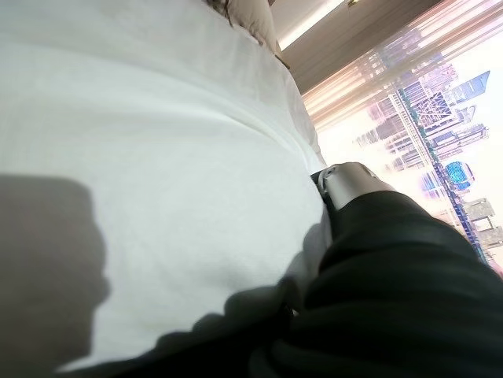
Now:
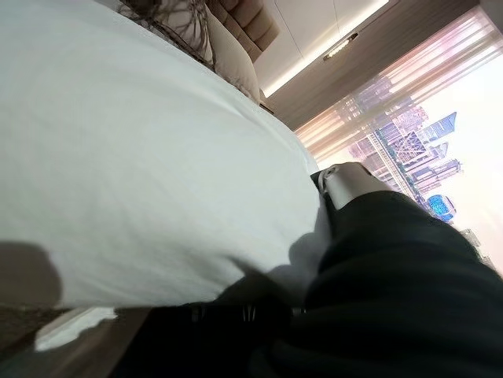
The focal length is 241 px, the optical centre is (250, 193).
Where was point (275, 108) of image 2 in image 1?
[291, 63]
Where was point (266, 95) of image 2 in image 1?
[282, 48]
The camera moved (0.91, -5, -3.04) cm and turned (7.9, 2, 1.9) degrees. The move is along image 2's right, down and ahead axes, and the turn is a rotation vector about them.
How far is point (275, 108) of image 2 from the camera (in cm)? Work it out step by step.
Match in image 1: (291, 63)
Lens distortion: small
Corrected for the turn = (291, 63) rotated by (-7.9, -2, -1.9) degrees = (277, 103)
Parallax in y = 103 - 108 = -5 px, too small to triangulate
Depth ≈ 298.3 cm
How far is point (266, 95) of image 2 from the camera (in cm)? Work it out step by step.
Match in image 1: (282, 48)
Lens distortion: small
Corrected for the turn = (282, 48) rotated by (-7.9, -2, -1.9) degrees = (268, 90)
Parallax in y = 90 - 95 = -5 px, too small to triangulate
Depth ≈ 295.7 cm
